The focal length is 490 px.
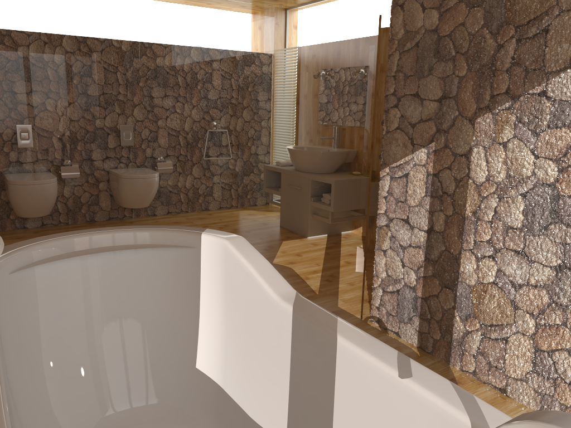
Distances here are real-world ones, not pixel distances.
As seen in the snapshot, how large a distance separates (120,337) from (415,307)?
1.36 meters

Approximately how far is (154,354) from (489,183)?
146 cm

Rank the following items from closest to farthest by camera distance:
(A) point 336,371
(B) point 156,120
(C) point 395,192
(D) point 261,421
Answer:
(A) point 336,371 → (D) point 261,421 → (C) point 395,192 → (B) point 156,120

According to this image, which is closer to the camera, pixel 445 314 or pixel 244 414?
pixel 244 414

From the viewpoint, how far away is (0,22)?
406 cm

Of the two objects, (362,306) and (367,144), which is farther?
(367,144)

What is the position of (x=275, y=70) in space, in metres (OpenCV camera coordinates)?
(-0.11, -1.60, 5.52)

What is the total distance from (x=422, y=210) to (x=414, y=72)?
64 cm

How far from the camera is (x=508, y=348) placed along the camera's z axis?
6.50 feet

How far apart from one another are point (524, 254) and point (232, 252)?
1.11 metres

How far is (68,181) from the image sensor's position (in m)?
4.45

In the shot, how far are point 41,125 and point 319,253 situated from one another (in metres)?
2.70

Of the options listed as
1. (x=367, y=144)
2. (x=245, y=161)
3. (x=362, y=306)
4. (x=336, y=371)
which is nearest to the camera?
(x=336, y=371)

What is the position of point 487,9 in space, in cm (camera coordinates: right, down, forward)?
(78, -80, 192)

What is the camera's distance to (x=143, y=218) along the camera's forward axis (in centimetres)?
502

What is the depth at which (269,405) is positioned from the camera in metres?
1.48

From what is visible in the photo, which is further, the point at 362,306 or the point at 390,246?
the point at 362,306

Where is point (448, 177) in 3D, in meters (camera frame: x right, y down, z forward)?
(0.71, -0.16, 2.15)

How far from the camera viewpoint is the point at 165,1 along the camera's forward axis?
187 inches

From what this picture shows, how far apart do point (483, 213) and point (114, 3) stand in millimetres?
3929

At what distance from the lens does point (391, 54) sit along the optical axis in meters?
2.36

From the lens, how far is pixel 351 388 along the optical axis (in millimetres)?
1182

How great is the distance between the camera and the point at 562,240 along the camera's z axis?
176 centimetres
